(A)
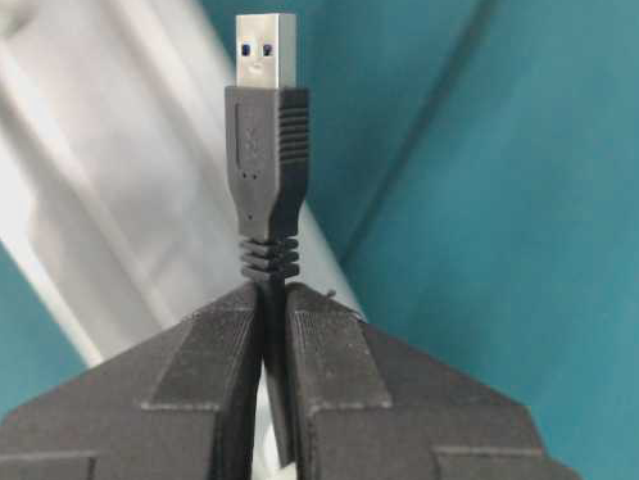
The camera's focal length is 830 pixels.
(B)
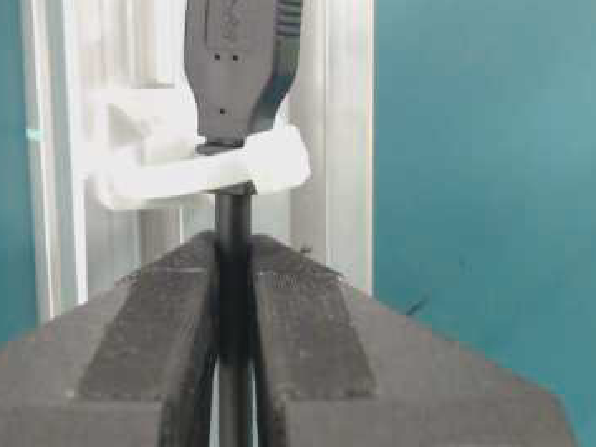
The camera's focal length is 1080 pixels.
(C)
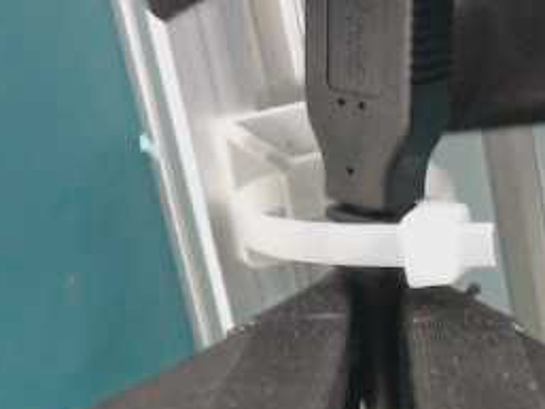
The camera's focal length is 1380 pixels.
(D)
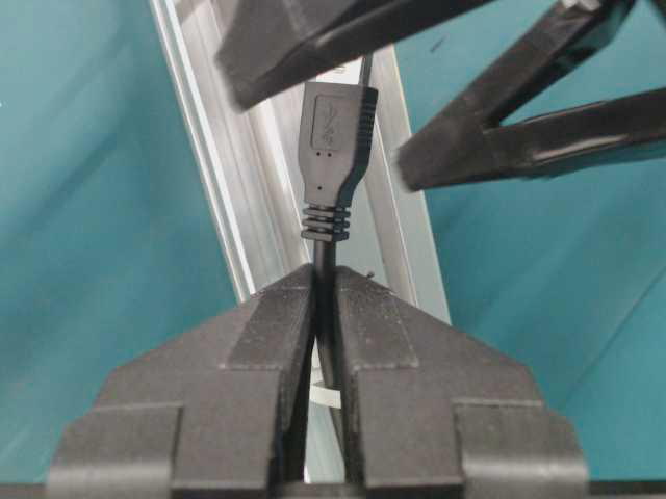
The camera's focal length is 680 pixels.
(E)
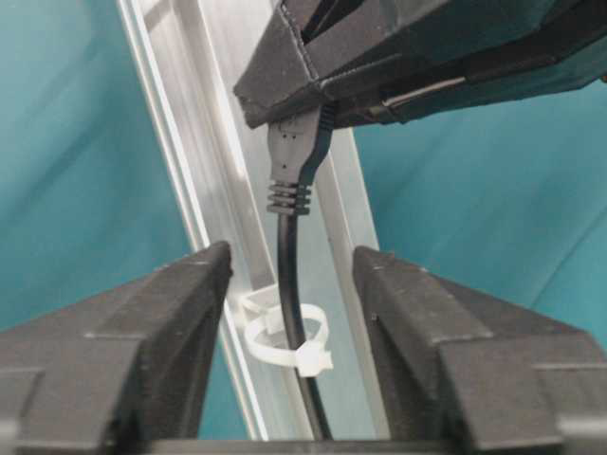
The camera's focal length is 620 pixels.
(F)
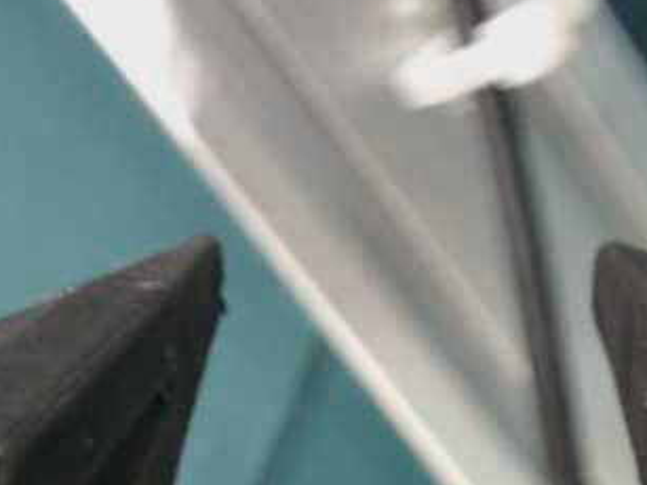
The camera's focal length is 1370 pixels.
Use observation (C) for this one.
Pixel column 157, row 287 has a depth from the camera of 21 centimeters.
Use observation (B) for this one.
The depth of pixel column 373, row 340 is 10 centimeters.
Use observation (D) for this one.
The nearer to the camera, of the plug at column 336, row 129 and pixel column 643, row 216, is the plug at column 336, row 129.
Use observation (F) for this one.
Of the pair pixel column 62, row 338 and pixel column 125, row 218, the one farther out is pixel column 125, row 218.
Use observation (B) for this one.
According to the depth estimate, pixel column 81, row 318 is 11 centimeters from the camera.
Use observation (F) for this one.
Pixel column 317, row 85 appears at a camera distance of 21 centimeters.
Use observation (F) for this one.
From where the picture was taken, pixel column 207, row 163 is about 21 centimeters away.
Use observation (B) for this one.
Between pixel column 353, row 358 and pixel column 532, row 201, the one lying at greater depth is pixel column 532, row 201.
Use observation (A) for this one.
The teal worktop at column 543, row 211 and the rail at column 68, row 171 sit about 14 centimeters from each other.
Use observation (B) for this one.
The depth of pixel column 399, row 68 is 24 centimeters.
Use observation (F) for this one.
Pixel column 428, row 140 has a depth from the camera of 21 centimeters.
